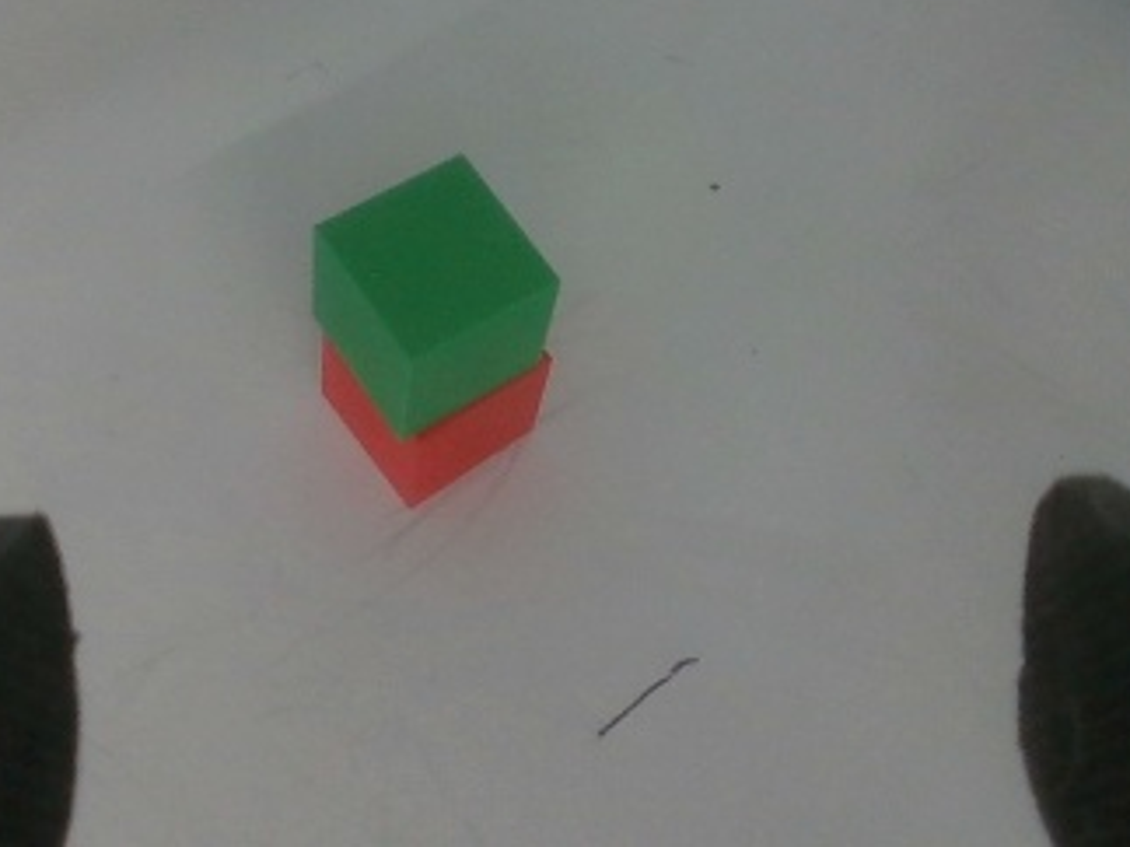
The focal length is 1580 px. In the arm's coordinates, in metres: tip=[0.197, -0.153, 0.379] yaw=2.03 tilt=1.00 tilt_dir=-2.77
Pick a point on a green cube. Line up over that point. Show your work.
Green cube: pixel (435, 285)
Spot straight below the gripper: below the image
Offset right in the image ≈ 0.006 m
Offset up in the image ≈ 0.198 m
Image right, in the arm's axes = (cos(yaw), sin(yaw)) = (cos(2.03), sin(2.03)) = (-0.443, 0.896)
Image up, in the arm's axes = (-sin(yaw), cos(yaw)) = (-0.896, -0.443)
Move = offset right * image right + offset up * image up = 0.006 * (-0.443, 0.896) + 0.198 * (-0.896, -0.443) = (-0.180, -0.082) m
New position = tip + move = (0.197, -0.153) + (-0.180, -0.082) = (0.017, -0.235) m
Length of the move = sqrt((-0.180)^2 + (-0.082)^2) = 0.198 m
Already lined up (within 0.02 m)? 0.198 >= 0.02, so no
